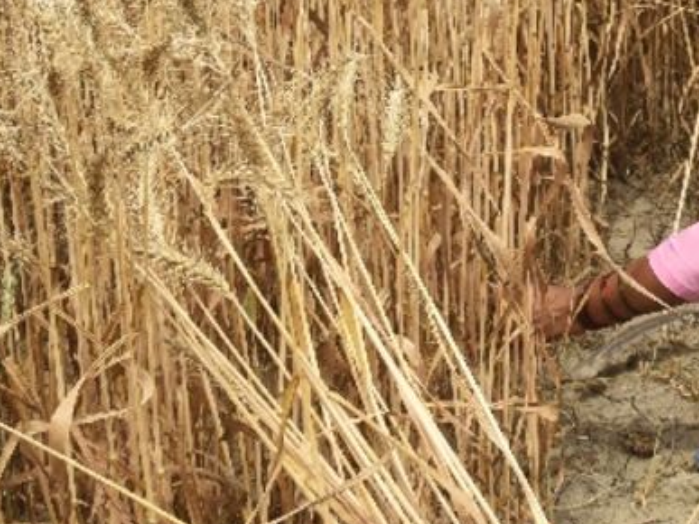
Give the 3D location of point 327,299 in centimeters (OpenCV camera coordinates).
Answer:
(-2, 4, 213)

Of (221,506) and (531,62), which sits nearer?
(221,506)

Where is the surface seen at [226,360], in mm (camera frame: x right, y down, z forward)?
(-111, 89, 1935)

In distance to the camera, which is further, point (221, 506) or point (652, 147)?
point (652, 147)

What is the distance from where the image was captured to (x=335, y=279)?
5.96 feet

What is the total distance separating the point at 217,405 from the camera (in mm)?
2017

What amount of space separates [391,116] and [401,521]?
0.40 metres

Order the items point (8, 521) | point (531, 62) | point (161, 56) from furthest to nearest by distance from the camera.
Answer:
point (531, 62), point (8, 521), point (161, 56)

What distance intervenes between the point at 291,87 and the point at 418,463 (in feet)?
1.19

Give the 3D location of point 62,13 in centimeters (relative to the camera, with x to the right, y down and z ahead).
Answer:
(-23, -20, 172)

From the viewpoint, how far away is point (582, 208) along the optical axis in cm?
234

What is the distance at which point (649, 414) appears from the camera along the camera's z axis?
3.01m

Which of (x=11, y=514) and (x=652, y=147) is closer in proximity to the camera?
(x=11, y=514)

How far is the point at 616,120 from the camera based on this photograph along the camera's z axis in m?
3.63

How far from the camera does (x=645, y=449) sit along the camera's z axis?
292 centimetres

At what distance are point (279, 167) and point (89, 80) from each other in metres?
0.18

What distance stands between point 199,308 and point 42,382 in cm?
16

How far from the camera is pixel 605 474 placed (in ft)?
9.42

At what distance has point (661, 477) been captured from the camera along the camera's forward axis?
2.87 meters

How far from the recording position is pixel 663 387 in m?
3.08

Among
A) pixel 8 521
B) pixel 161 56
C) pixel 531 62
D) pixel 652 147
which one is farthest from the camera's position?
pixel 652 147

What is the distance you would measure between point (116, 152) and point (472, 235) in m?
0.79

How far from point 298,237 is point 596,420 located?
1.07 meters
